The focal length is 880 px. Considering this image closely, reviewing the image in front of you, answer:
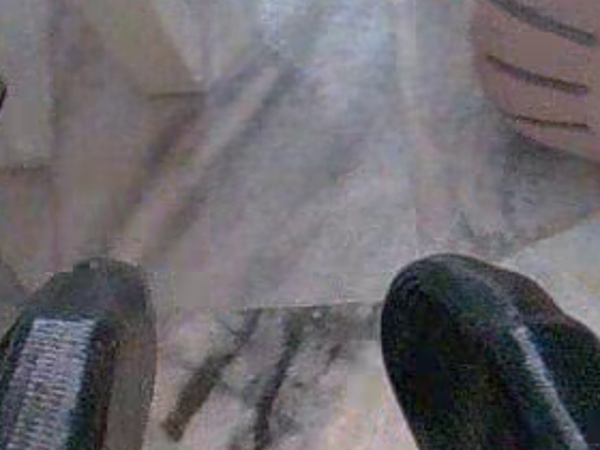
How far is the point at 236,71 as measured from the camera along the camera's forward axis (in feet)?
2.390

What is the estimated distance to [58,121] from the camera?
0.745m

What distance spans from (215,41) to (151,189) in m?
0.136

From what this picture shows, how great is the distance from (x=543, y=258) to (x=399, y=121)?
0.498 ft

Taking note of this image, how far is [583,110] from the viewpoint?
0.580 metres

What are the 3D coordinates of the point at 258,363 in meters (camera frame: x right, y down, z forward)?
(-0.033, 0.108, 0.679)

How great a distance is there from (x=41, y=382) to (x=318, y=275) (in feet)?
2.047

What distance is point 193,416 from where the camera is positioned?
0.676 m

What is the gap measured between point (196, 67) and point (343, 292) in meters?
0.213

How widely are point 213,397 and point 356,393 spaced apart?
0.364ft

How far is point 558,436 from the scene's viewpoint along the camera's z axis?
0.217 ft

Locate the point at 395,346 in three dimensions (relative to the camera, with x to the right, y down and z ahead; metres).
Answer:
(0.011, 0.014, 0.102)

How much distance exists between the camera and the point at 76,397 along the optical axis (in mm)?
64

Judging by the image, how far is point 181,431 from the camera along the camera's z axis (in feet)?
2.213

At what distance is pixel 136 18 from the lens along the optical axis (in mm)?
567

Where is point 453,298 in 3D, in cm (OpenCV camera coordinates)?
(1.4, 0.7, 8.5)

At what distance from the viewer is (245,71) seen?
0.727 m
